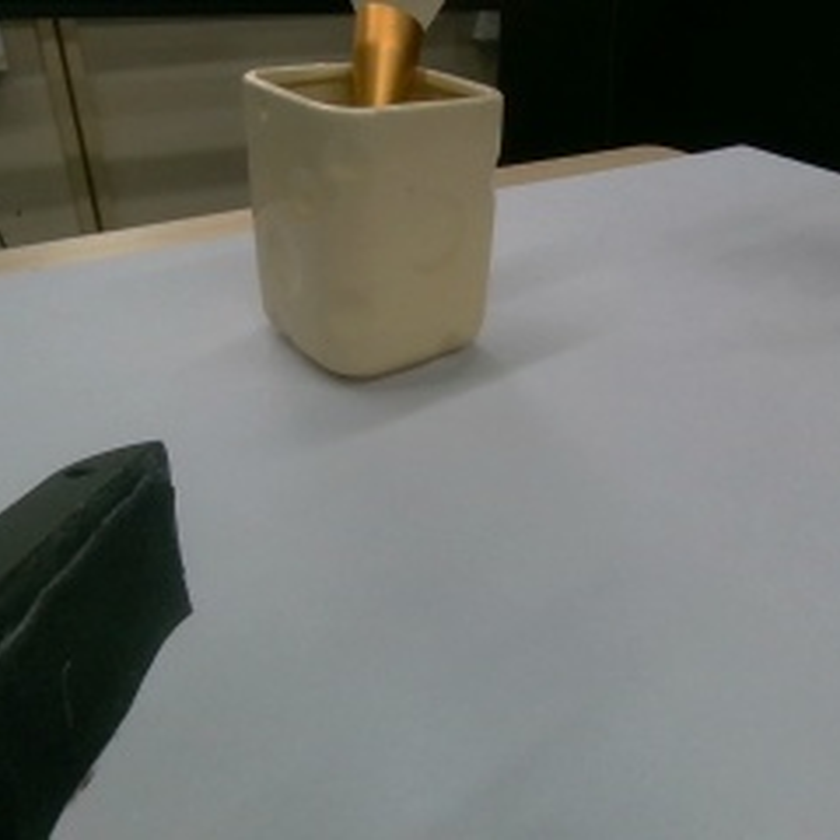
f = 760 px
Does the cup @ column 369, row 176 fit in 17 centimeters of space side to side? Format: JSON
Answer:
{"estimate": true}
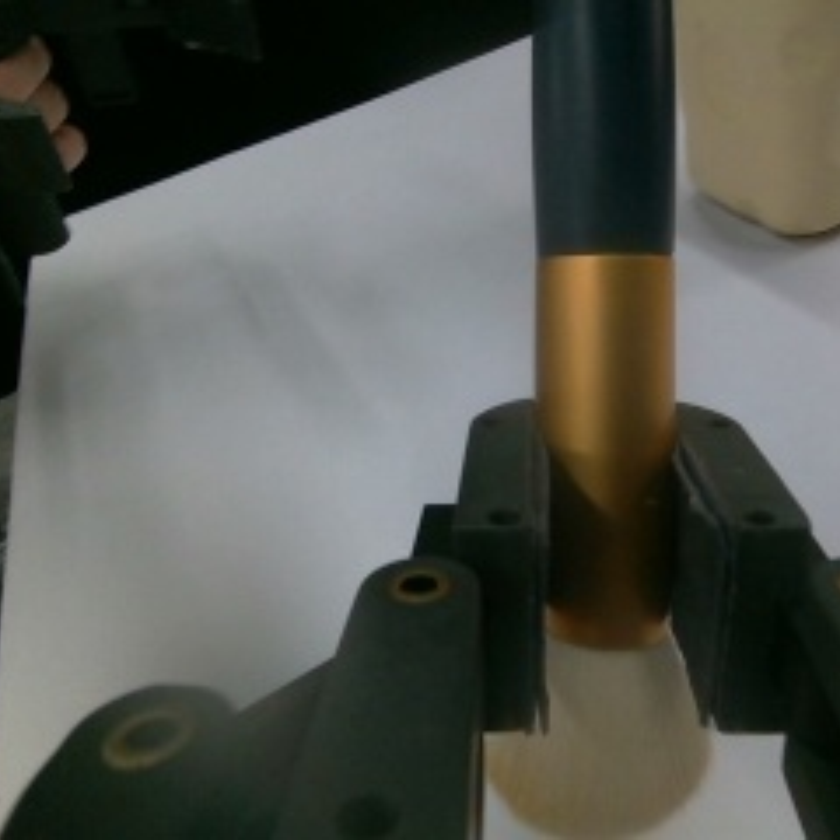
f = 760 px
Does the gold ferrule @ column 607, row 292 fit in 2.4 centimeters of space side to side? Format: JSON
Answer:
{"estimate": true}
